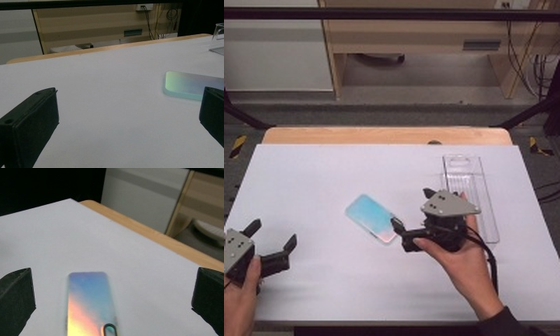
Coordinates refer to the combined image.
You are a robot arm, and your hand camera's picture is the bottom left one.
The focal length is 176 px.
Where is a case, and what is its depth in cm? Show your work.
Pixel: (90, 309)
Edges: (67, 313), (114, 311)
Size in the image = √((114 - 67)² + (313 - 311)²) = 47 px
Real size ≈ 7.4 cm
Distance = focal length × real size / size in the image = 176 × 7.4 / 47 = 27.7 cm
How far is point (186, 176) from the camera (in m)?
1.234
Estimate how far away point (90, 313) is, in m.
0.271
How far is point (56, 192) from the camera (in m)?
1.472
